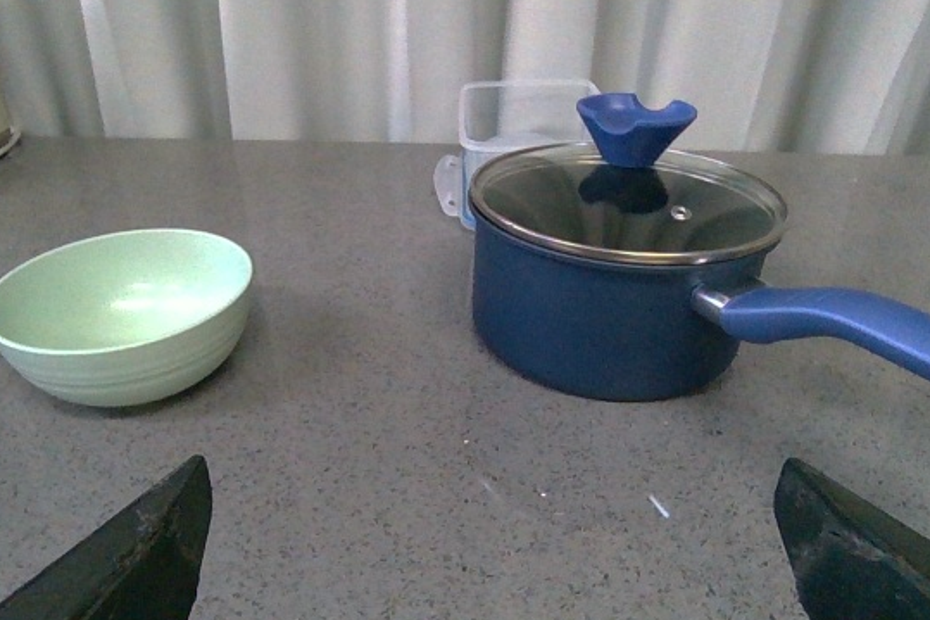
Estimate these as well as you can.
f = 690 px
How far does the hand need to go straight ahead to be even with the green bowl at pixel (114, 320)? I need it in metres. Digits only.

0.285

Compute the lateral displacement of the green bowl from the center of the fingertips. I need it in metres. Digits only. Count right as positive.

-0.197

